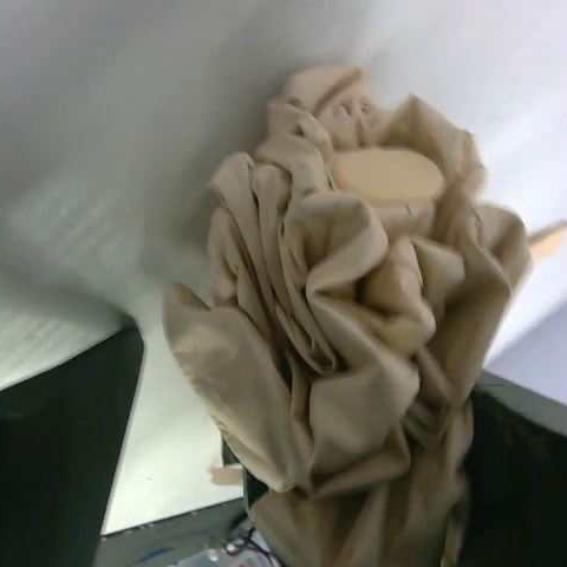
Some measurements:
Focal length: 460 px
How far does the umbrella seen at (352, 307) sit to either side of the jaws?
right by 1.7cm
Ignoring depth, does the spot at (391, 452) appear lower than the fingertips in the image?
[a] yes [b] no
a
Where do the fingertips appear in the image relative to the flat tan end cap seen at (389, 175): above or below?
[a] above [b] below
b
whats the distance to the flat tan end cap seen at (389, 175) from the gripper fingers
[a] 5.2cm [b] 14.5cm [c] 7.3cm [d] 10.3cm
c
